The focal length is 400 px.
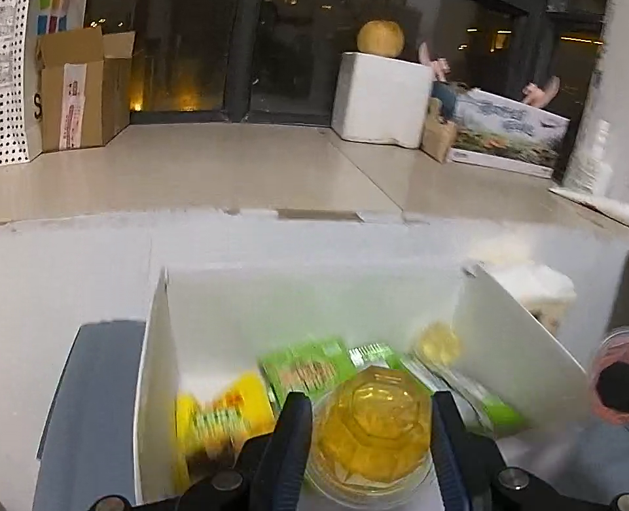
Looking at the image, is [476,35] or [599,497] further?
[476,35]

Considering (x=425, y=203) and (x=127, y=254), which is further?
(x=425, y=203)

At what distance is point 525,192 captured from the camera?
641 millimetres

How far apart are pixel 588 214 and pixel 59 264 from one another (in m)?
0.798

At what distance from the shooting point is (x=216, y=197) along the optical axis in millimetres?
423

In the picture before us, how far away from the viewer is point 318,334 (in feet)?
1.182

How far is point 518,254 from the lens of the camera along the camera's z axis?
0.493 metres

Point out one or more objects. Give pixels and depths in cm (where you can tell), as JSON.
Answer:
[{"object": "yellow pack", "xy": [221, 422], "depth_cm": 27.8}, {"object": "yellow jelly cup", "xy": [375, 445], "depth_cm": 9.7}, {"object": "white box", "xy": [156, 370]}]

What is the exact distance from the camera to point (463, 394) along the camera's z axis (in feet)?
1.049

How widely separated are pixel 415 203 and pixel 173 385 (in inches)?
13.28

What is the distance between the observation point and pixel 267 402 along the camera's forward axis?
29.6 cm

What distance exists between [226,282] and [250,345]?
2.62 inches

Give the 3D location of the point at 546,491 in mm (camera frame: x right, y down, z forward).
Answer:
(46, 48, 62)

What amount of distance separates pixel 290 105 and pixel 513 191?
21.08 inches

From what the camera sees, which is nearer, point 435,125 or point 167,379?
point 167,379

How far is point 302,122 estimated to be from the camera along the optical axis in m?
0.900

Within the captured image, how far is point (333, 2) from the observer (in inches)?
31.19

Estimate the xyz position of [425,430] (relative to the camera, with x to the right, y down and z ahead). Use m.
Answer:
(0.030, 0.049, 0.102)
